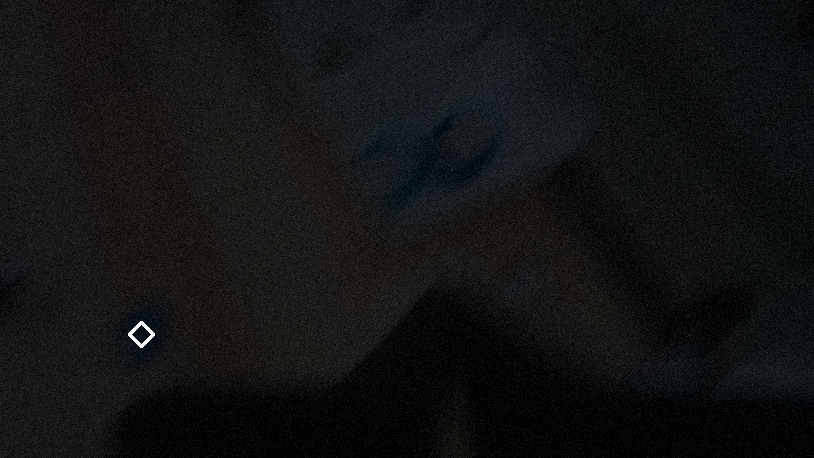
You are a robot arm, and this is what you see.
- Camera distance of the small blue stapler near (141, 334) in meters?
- 0.299 metres.
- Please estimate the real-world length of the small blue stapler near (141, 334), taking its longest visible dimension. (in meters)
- 0.039 metres.
